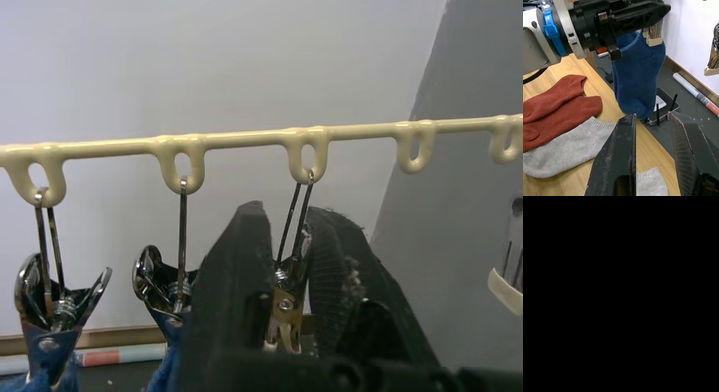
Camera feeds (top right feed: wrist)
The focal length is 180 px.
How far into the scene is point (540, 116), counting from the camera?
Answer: 0.390 meters
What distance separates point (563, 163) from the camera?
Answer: 0.310 meters
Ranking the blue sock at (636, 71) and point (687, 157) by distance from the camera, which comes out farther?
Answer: the blue sock at (636, 71)
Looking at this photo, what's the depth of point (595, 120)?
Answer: 0.370 meters
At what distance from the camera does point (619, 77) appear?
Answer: 0.310 meters
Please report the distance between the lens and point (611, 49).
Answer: 0.201 meters
